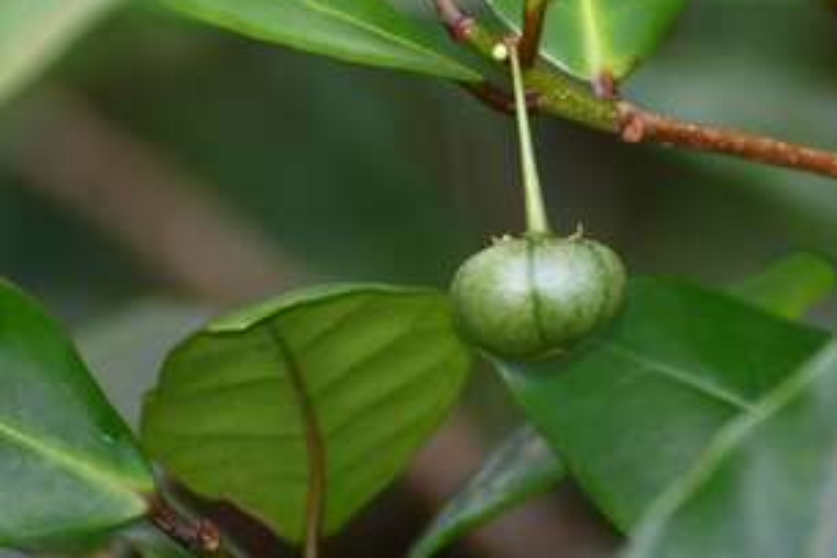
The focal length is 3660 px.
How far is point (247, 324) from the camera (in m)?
0.355
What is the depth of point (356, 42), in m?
0.360
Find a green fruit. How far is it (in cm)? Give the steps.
Position in the image: (537, 294)
Edges: (455, 313), (622, 274)
Apparent size = √((622 - 455)² + (313 - 274)²) = 171 px
Real size ≈ 1.6 cm
Depth = focal length · real size / apparent size = 3660 · 1.6 / 171 = 34.2 cm
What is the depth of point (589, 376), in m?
0.364
